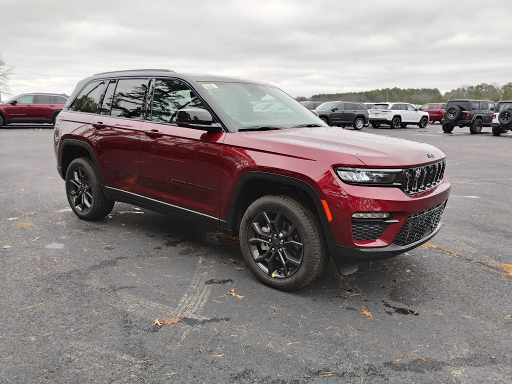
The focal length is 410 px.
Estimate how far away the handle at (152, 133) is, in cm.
396.3
